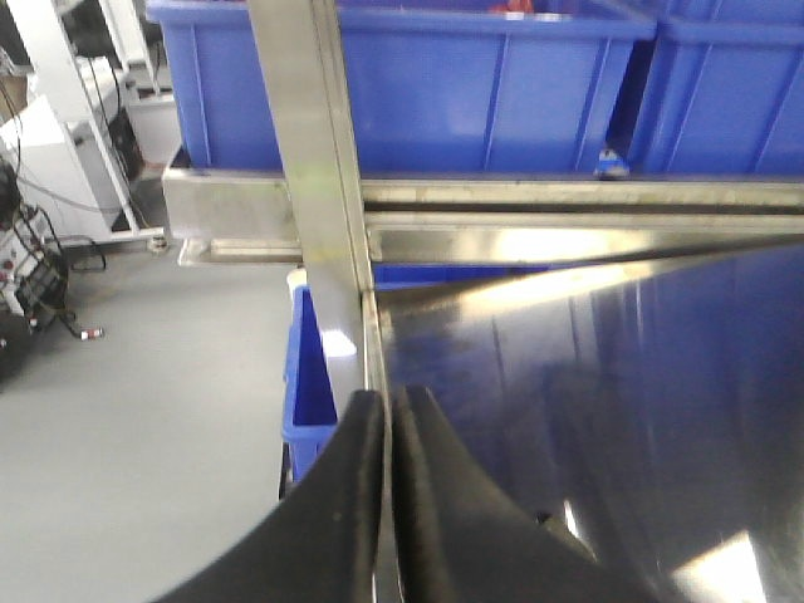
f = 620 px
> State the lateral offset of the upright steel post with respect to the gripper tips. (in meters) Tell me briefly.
Around 0.061 meters left.
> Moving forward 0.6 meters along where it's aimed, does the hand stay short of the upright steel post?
No.
